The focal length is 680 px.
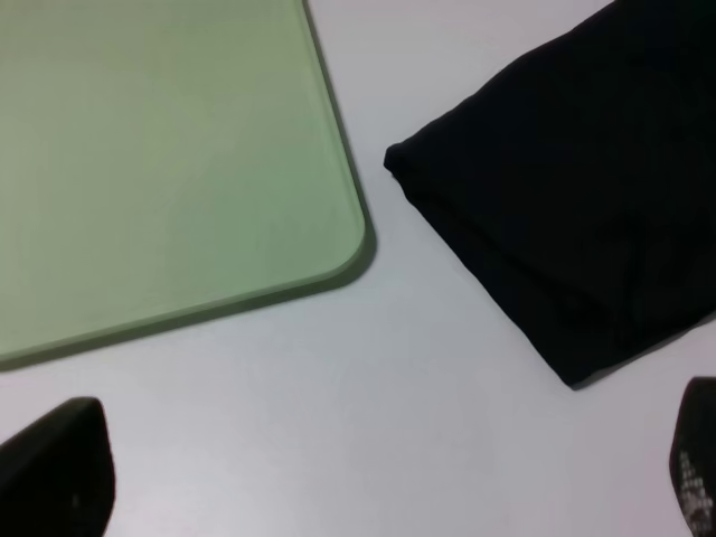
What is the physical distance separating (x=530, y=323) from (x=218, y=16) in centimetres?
35.2

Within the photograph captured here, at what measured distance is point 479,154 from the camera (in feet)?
1.403

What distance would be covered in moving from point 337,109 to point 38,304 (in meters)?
0.237

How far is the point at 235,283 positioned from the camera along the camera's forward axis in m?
0.417

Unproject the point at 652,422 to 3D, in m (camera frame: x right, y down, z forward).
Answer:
(0.152, 0.081, 0.354)

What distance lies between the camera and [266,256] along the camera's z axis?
42.5cm

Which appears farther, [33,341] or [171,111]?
[171,111]

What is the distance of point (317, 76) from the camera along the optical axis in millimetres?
496

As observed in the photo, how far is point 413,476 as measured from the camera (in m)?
0.351

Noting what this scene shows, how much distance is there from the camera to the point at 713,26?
446mm

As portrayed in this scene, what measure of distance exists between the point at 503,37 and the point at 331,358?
281 mm

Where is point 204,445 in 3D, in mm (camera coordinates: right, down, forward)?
(-83, 98, 370)

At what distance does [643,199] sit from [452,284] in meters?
0.127

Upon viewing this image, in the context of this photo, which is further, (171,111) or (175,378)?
(171,111)

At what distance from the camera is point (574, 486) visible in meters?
0.342

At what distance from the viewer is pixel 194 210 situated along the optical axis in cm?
44.9

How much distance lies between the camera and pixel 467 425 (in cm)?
36.2

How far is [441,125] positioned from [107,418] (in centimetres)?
26.4

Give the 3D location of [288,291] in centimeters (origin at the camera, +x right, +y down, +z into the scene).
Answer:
(-4.3, 1.6, 41.5)
